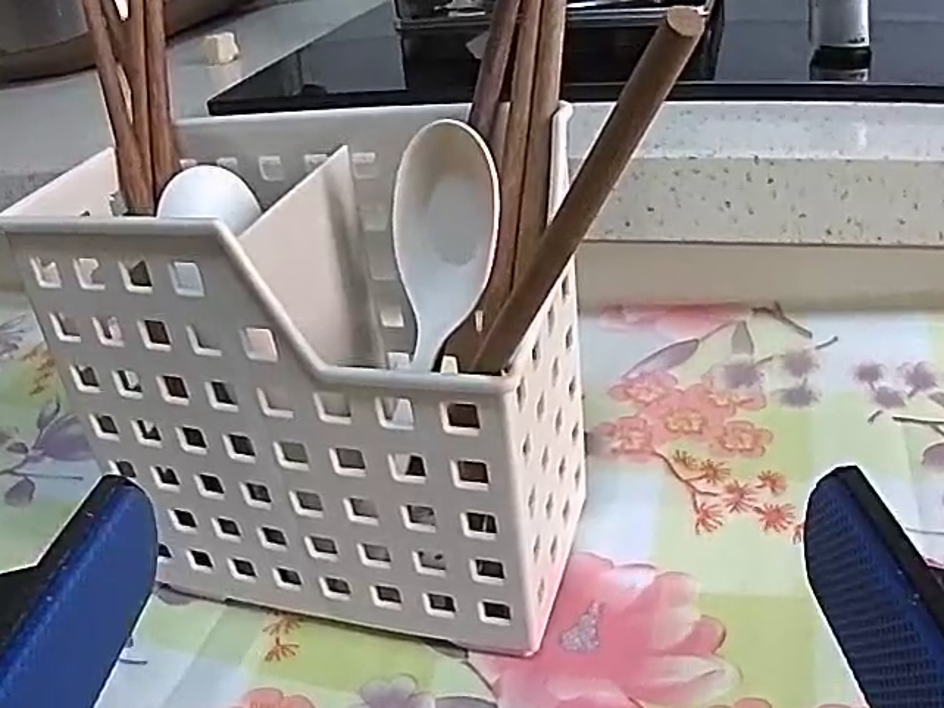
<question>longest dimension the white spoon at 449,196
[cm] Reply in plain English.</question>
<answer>In the real world, the longest dimension of the white spoon at 449,196 is about 6.5 centimeters.</answer>
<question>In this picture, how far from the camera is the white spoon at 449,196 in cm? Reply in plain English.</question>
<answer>The scene depth at the white spoon at 449,196 is 25.4 centimeters.</answer>
